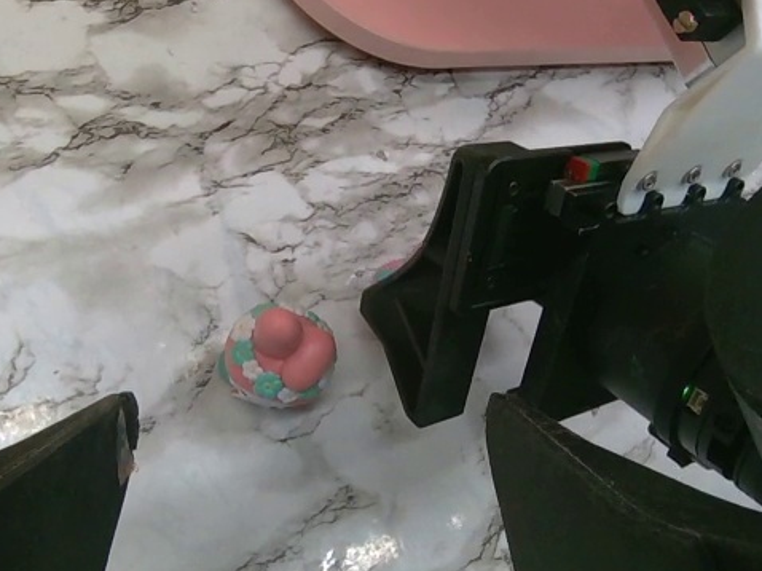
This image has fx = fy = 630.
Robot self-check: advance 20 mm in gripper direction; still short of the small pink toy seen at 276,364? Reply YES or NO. YES
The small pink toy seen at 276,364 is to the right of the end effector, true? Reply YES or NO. NO
